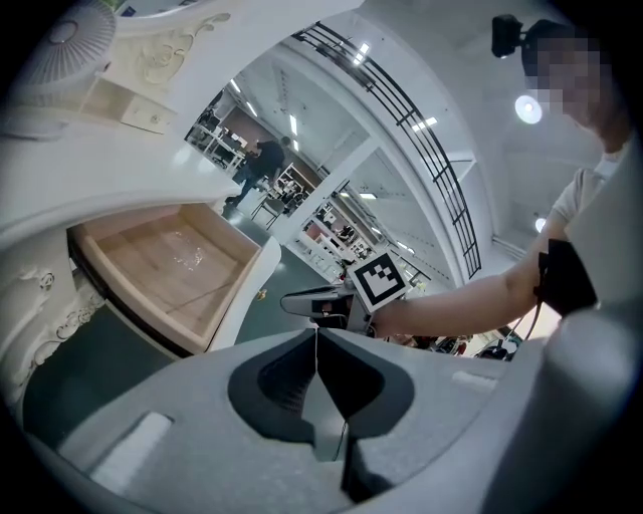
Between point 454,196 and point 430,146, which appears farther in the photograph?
point 454,196

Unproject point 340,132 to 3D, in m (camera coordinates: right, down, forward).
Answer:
(0.458, -2.715, 2.787)

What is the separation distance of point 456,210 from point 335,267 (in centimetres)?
329.5

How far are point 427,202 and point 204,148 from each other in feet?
21.581

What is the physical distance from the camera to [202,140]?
3571mm

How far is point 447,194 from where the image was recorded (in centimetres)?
270.9

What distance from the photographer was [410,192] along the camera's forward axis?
2.491 meters

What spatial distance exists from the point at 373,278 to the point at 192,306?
30.2cm

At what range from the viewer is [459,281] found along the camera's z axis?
11.652 ft

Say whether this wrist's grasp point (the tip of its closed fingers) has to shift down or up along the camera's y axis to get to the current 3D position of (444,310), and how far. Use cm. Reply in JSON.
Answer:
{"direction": "down", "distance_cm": 2.9}

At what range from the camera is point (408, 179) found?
2326 millimetres

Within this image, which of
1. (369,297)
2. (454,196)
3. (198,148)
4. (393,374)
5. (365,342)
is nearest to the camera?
(393,374)

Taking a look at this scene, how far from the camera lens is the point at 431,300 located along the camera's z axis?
19.7 centimetres

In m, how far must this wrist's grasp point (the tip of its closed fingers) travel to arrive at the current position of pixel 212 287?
0.292

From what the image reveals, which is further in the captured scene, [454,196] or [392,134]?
[454,196]

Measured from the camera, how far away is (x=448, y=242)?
116.57 inches

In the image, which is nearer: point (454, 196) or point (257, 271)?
point (257, 271)

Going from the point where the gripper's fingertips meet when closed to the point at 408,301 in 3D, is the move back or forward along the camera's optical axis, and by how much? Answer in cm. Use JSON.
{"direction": "forward", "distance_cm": 9.6}

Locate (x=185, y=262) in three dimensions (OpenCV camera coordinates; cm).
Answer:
(-28.8, 1.6, 26.5)

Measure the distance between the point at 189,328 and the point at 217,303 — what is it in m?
0.081

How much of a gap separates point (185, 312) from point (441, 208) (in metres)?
3.757

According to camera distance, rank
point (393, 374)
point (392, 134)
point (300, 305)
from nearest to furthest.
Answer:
point (393, 374) → point (300, 305) → point (392, 134)

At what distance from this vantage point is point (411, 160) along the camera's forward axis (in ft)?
6.999

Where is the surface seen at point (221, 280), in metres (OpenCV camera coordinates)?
(-0.225, 0.059, 0.314)

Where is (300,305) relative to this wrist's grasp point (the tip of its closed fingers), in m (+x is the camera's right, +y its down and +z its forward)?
(-0.036, 0.024, 0.113)

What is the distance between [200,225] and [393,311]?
0.488 meters

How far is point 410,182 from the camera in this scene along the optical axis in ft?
7.704
